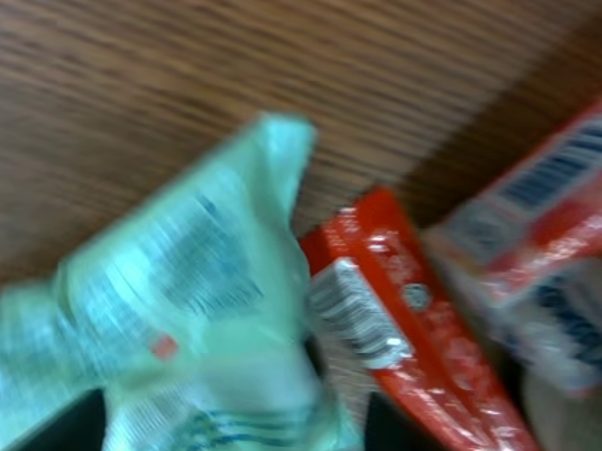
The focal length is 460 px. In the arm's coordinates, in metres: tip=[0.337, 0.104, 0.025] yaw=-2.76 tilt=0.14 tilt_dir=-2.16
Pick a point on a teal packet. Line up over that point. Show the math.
Teal packet: at (161, 322)
Going straight down, the gripper lands at: (224, 360)
Offset right in the picture ≈ -0.016 m
Offset up in the picture ≈ 0.009 m
Picture right, in the arm's axes = (cos(yaw), sin(yaw)) = (cos(-2.76), sin(-2.76)) = (-0.928, -0.372)
Picture up, in the arm's axes = (-sin(yaw), cos(yaw)) = (0.372, -0.928)
Move = offset right × picture right + offset up × picture up = -0.016 × (-0.928, -0.372) + 0.009 × (0.372, -0.928) = (0.018, -0.002) m
New position = tip + move = (0.337, 0.104) + (0.018, -0.002) = (0.355, 0.102) m
Length of the move = √(0.018² + (-0.002)²) = 0.018 m
Lined up before the move (within 0.02 m)? 0.018 < 0.02, so yes
